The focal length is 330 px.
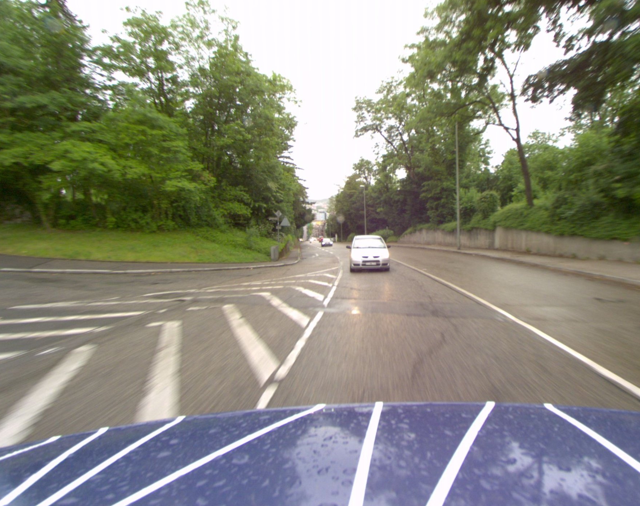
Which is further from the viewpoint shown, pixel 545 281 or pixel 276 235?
pixel 276 235

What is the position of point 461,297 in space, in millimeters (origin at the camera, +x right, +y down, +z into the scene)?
(3530, 1098, 7666)

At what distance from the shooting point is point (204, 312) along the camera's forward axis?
8046 millimetres

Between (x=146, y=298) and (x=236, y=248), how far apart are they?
13408 mm

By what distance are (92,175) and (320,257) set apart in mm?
15124

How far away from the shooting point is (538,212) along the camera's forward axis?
50.4 ft

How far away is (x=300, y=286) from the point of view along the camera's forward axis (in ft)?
35.9

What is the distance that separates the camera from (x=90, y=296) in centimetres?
1073

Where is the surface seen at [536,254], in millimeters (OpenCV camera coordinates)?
(10864, 83, 14755)

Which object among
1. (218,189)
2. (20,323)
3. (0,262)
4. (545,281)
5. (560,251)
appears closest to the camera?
(20,323)

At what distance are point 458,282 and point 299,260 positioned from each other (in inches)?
666

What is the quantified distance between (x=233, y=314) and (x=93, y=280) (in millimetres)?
8562

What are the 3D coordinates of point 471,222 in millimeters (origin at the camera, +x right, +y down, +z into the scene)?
(11684, -2342, 23353)

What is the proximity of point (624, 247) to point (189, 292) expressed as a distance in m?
14.6

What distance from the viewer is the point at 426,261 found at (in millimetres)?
16716

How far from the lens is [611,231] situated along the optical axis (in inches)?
408

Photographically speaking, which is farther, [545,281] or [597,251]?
[597,251]

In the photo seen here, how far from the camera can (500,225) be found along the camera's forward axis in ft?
60.3

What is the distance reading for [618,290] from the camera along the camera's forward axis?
689cm

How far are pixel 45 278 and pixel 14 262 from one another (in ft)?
8.65

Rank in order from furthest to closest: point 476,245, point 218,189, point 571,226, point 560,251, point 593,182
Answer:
point 218,189, point 476,245, point 560,251, point 571,226, point 593,182

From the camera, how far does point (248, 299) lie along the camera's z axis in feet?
30.1

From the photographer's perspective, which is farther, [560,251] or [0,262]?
[0,262]
